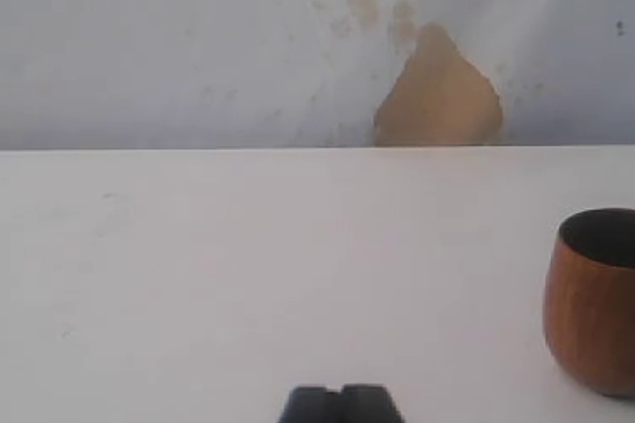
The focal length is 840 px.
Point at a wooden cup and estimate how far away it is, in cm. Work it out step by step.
Pixel: (622, 301)
Endpoints: (613, 396), (632, 211)
Apparent span = √((632 - 613)² + (396 - 211)²) = 186 px
Actual span ≈ 9.2 cm
Distance from the camera = focal length × actual span / apparent span = 840 × 9.2 / 186 = 41.5 cm
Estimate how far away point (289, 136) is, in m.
0.724
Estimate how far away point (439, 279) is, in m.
0.518
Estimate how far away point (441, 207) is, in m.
0.599
